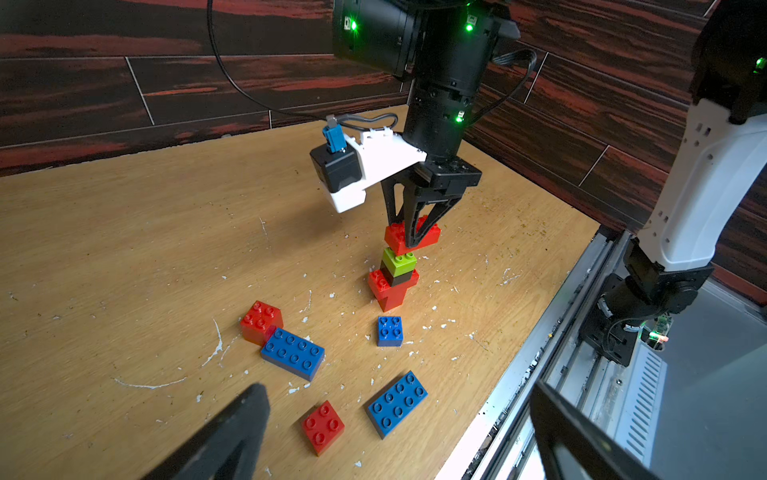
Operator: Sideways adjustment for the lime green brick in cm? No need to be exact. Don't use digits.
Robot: right by one centimetre
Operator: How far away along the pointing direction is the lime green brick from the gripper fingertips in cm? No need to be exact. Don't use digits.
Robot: twenty-one centimetres
